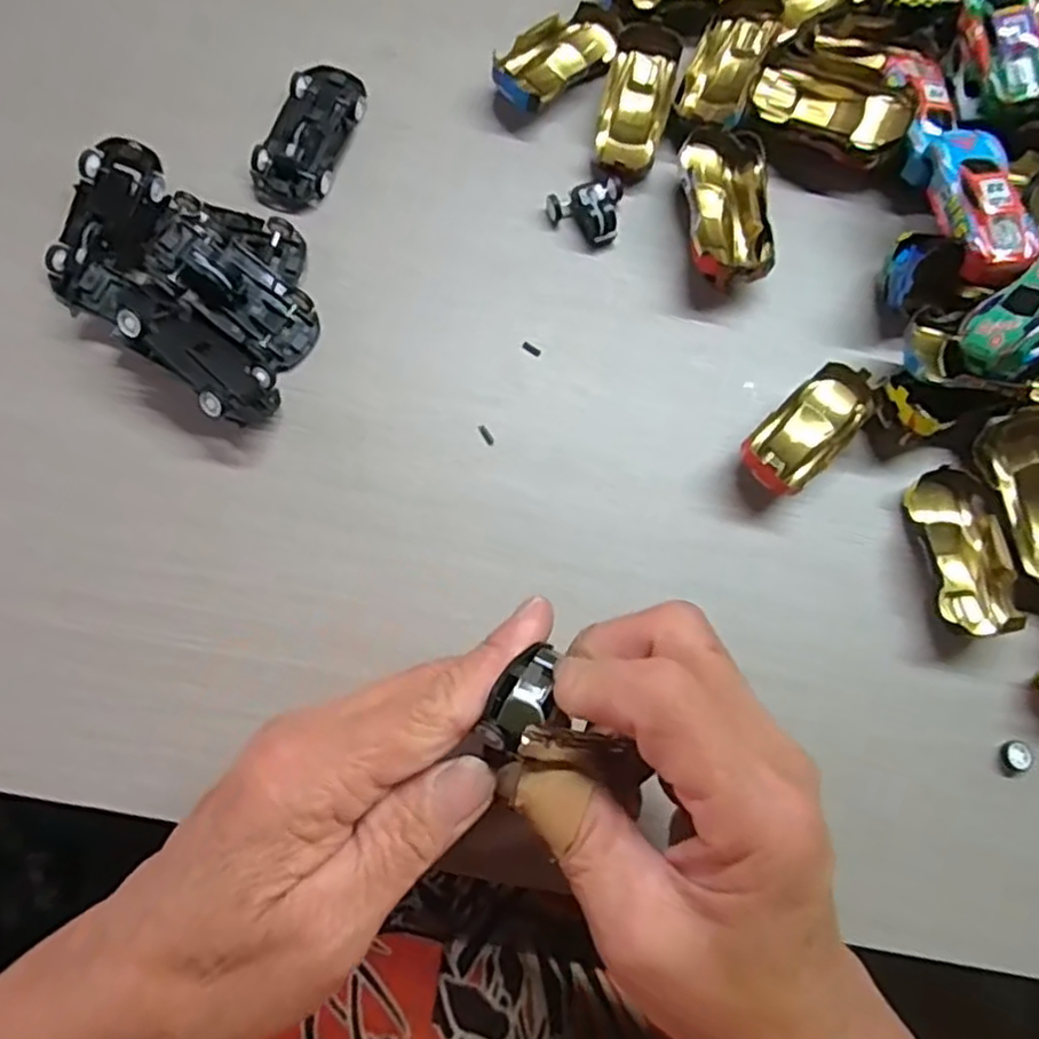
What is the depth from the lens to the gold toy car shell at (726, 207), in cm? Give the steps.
Edges: (713, 126), (728, 287)
True size parallel to the image plane ~ 6.7 cm
Size in pixels = sqrt((728 - 713)**2 + (287 - 126)**2) = 162 px
Focal length ~ 760 px
Depth = focal length * true size / size in pixels = 760 * 6.7 / 162 = 31.4 cm
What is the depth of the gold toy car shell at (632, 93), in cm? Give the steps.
Edges: (655, 24), (617, 177)
True size parallel to the image plane ~ 6.8 cm
Size in pixels = sqrt((655 - 617)**2 + (177 - 24)**2) = 158 px
Depth = focal length * true size / size in pixels = 760 * 6.8 / 158 = 32.7 cm
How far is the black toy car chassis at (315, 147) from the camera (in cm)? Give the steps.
Edges: (338, 68), (273, 207)
True size parallel to the image plane ~ 6.3 cm
Size in pixels = sqrt((338 - 273)**2 + (207 - 68)**2) = 153 px
Depth = focal length * true size / size in pixels = 760 * 6.3 / 153 = 31.3 cm
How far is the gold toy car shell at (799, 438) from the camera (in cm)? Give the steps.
Edges: (756, 481), (865, 372)
True size parallel to the image plane ~ 6.0 cm
Size in pixels = sqrt((865 - 756)**2 + (481 - 372)**2) = 154 px
Depth = focal length * true size / size in pixels = 760 * 6.0 / 154 = 29.6 cm
